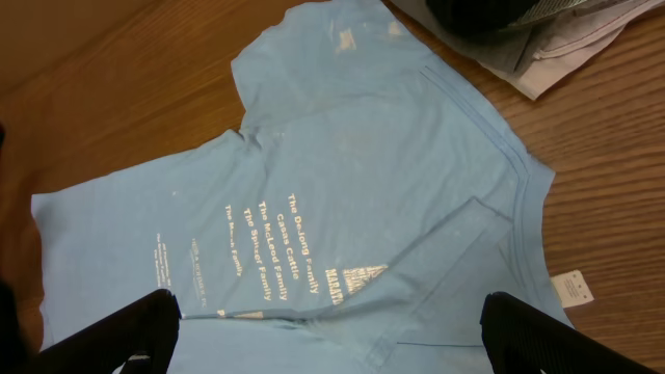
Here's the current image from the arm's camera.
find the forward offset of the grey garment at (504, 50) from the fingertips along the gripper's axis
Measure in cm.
20.7 centimetres
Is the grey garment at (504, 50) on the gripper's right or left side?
Right
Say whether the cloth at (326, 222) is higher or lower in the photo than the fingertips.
Higher
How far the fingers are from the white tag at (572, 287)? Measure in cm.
28.1 centimetres
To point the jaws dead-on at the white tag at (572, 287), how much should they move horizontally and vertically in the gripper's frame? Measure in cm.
20.3 centimetres right and 12.3 centimetres down
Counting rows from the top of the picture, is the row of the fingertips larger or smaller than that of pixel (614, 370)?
Smaller
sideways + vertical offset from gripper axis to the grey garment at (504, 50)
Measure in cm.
13.3 centimetres right and 5.9 centimetres up
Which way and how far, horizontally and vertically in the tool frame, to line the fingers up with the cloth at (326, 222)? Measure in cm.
0.5 centimetres left and 11.7 centimetres down
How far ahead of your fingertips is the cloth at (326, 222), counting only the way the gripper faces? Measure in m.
0.243 metres
